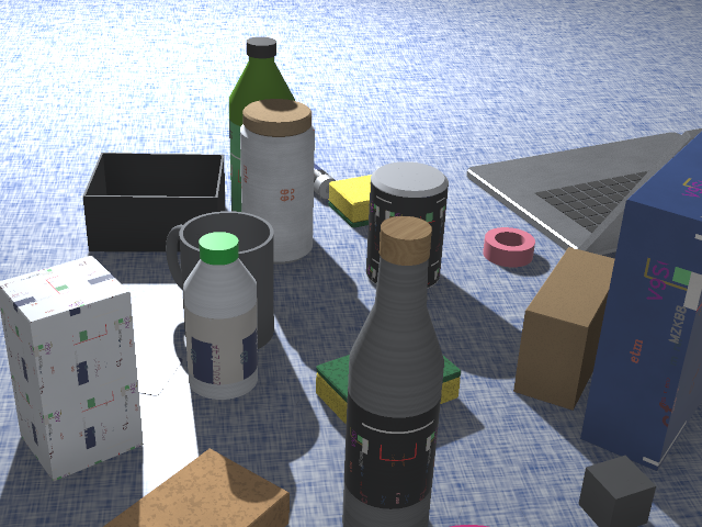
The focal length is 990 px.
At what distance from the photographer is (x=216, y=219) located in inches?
34.35

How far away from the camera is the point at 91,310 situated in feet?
2.20

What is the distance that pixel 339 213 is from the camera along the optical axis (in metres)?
1.09

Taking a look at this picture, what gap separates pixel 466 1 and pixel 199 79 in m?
0.69

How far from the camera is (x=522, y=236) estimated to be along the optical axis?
1029mm

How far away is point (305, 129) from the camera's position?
0.94 metres

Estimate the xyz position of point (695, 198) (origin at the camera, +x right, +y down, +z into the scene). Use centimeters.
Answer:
(23.9, -4.5, 67.5)

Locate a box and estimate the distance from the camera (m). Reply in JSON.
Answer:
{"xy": [564, 329], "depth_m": 0.774}

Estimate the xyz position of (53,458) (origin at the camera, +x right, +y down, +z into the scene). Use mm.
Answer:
(-210, 138, 703)

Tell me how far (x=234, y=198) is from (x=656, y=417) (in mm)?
512

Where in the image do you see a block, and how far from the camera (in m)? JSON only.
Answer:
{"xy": [616, 493], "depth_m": 0.669}

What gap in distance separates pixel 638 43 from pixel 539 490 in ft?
3.98

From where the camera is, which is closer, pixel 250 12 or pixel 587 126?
pixel 587 126

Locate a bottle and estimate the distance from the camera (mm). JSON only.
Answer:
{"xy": [221, 321], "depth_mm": 765}

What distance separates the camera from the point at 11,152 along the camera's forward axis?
1214 mm

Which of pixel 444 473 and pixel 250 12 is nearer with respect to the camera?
pixel 444 473

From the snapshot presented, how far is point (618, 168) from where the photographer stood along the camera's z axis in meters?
1.21

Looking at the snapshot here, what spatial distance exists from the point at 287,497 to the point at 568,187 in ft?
2.04

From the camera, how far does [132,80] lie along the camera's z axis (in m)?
1.45

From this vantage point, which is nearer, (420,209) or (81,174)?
(420,209)
